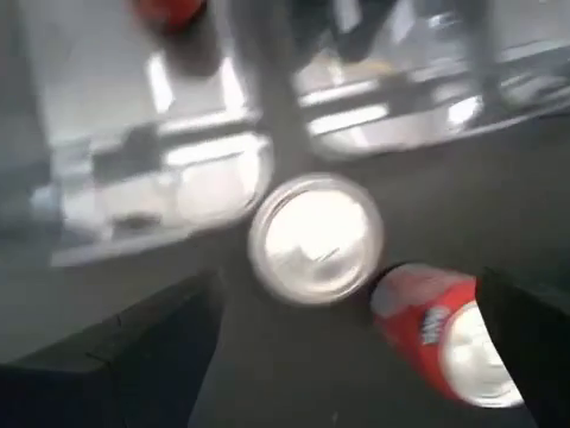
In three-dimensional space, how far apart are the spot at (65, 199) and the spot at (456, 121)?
0.306 m
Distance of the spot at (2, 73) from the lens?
0.297 m
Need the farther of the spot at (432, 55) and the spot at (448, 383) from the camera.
The spot at (432, 55)
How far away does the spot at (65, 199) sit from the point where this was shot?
0.295 m
